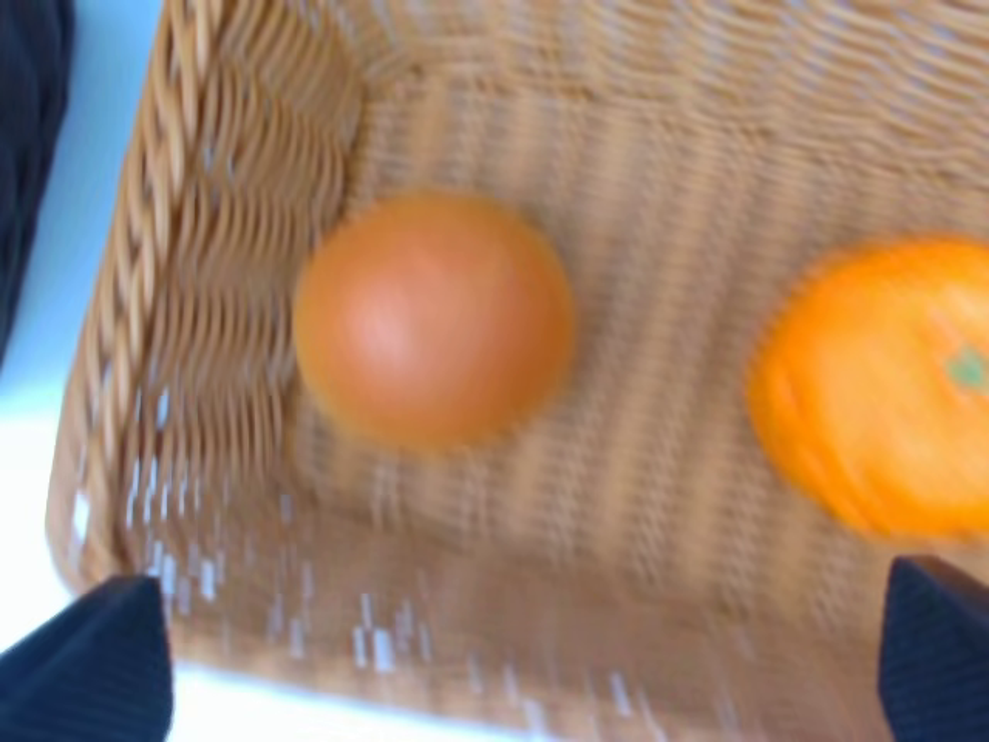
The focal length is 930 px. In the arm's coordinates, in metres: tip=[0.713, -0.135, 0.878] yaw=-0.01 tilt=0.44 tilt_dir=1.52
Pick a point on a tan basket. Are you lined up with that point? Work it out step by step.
Tan basket: pixel (609, 572)
Spot straight below the gripper: (497, 507)
Gap right in the picture ≈ 0.032 m
Gap up in the picture ≈ -0.019 m
Picture right, in the arm's axes = (cos(yaw), sin(yaw)) = (cos(-0.01), sin(-0.01)) = (1.000, -0.010)
Picture up, in the arm's axes = (-sin(yaw), cos(yaw)) = (0.010, 1.000)
Move = gap right × picture right + gap up × picture up = 0.032 × (1.000, -0.010) + (-0.019) × (0.010, 1.000) = (0.032, -0.019) m
Target = tip + move = (0.713, -0.135) + (0.032, -0.019) = (0.745, -0.154) m
Distance to move = √(0.032² + (-0.019)²) = 0.037 m
Lined up (within 0.02 m)? 0.037 ≥ 0.02, so no
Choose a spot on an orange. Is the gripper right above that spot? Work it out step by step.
Orange: pixel (435, 317)
Spot straight below the gripper: (497, 507)
Gap right in the picture ≈ -0.015 m
Gap up in the picture ≈ 0.049 m
Picture right, in the arm's axes = (cos(yaw), sin(yaw)) = (cos(-0.01), sin(-0.01)) = (1.000, -0.010)
Picture up, in the arm's axes = (-sin(yaw), cos(yaw)) = (0.010, 1.000)
Move = gap right × picture right + gap up × picture up = -0.015 × (1.000, -0.010) + 0.049 × (0.010, 1.000) = (-0.015, 0.049) m
Target = tip + move = (0.713, -0.135) + (-0.015, 0.049) = (0.698, -0.086) m
Distance to move = √((-0.015)² + 0.049²) = 0.051 m
Lined up (within 0.02 m)? 0.051 ≥ 0.02, so no
